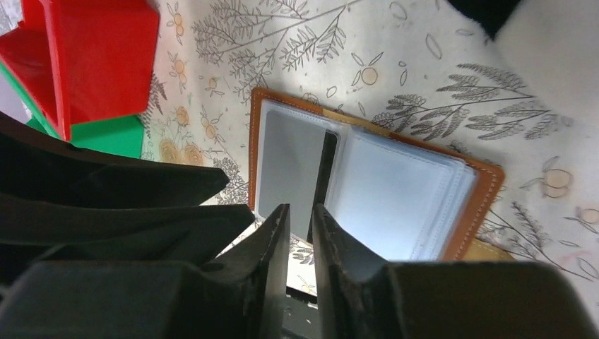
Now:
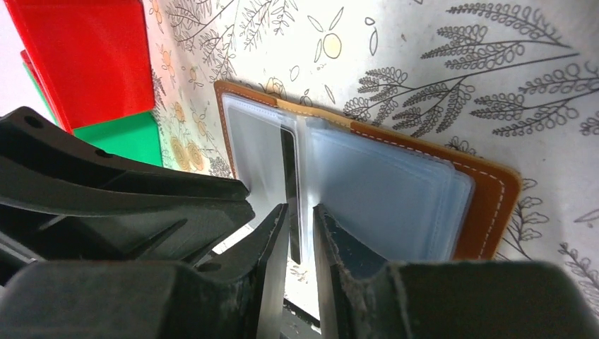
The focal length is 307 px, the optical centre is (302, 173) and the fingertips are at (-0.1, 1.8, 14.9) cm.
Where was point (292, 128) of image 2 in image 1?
[337, 132]
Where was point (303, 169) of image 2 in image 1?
[340, 163]
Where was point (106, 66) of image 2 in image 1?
[115, 67]
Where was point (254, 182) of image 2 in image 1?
[284, 176]
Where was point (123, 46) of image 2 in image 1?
[133, 51]
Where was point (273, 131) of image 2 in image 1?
[317, 133]
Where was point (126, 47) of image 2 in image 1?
[135, 53]
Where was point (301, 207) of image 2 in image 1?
[330, 195]
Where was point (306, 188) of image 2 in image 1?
[340, 179]
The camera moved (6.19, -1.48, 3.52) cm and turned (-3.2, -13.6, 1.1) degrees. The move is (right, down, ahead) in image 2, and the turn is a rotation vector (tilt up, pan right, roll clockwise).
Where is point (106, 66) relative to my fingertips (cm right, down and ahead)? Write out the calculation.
Same point in image 1: (115, 67)
Lens distortion: small
Corrected for the turn = (115, 67) rotated by (3.2, 13.6, -1.1) degrees = (199, 62)
Shift in x = 199 - 106 = 93 px
Pixels from centre = 199 - 302 = -103 px
Depth = (focal length * move right - pixels from centre * move ahead) / shift = (307 * 6.19 - (-103) * 3.52) / 93 = (1900.33 - (-362.56)) / 93 = 2262.89 / 93 = 24.3 cm
Right of the camera ~ -15.8 cm
Down from the camera ~ -8.6 cm
Offset = (right, down, depth) - fingertips = (-15.8, -8.6, 24.3) - (-0.1, 1.8, 14.9) = (-15.7, -10.4, 9.4) cm
Between the fingers? no
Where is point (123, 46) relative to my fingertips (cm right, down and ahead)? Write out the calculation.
Same point in image 1: (133, 51)
Lens distortion: small
Corrected for the turn = (133, 51) rotated by (3.2, 13.6, -1.1) degrees = (214, 46)
Shift in x = 214 - 123 = 91 px
Pixels from centre = 214 - 302 = -88 px
Depth = (focal length * move right - pixels from centre * move ahead) / shift = (307 * 6.19 - (-88) * 3.52) / 91 = (1900.33 - (-309.76)) / 91 = 2210.09 / 91 = 24.3 cm
Right of the camera ~ -14.3 cm
Down from the camera ~ -10.2 cm
Offset = (right, down, depth) - fingertips = (-14.3, -10.2, 24.3) - (-0.1, 1.8, 14.9) = (-14.2, -12.0, 9.4) cm
Between the fingers? no
